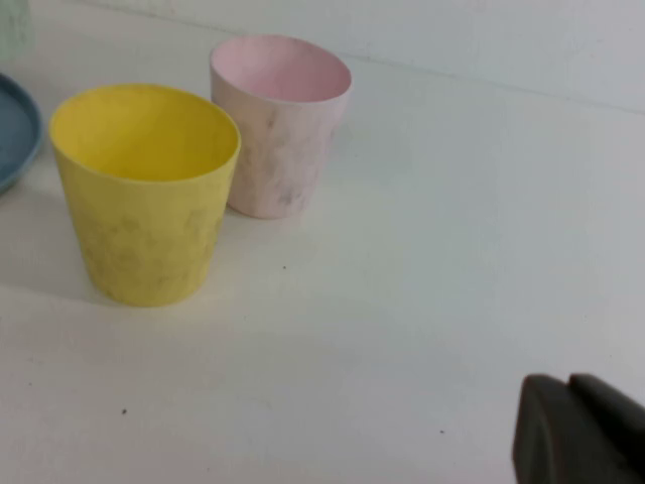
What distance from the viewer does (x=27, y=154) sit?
35.7 centimetres

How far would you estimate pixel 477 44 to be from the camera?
1.817 feet

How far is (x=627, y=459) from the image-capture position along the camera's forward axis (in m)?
0.087

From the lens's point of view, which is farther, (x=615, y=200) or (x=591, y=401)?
(x=615, y=200)

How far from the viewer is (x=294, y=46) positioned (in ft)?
1.166

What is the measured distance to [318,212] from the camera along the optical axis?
37.9cm

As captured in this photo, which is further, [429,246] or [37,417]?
[429,246]

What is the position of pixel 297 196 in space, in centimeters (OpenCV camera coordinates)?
(-1.3, -3.5, 35.6)

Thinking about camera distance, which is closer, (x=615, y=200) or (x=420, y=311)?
(x=420, y=311)

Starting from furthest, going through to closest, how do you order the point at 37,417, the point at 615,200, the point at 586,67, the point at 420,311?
1. the point at 586,67
2. the point at 615,200
3. the point at 420,311
4. the point at 37,417

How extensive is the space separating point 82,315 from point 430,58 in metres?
0.405

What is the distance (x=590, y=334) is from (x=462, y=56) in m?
0.312

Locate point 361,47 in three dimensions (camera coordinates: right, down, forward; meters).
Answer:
(0.037, -0.188, 0.557)

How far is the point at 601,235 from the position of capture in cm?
42.3

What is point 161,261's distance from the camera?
269 mm

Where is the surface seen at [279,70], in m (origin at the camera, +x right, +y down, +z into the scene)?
(-0.024, -0.109, 0.362)

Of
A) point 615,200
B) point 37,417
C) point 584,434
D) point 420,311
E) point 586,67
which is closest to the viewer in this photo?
point 584,434

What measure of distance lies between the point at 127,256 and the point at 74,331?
0.047 m

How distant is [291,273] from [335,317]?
36 mm

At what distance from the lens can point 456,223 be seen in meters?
0.399

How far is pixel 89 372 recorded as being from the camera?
0.265 m

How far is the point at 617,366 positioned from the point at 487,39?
0.334 meters

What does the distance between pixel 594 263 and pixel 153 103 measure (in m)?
0.287
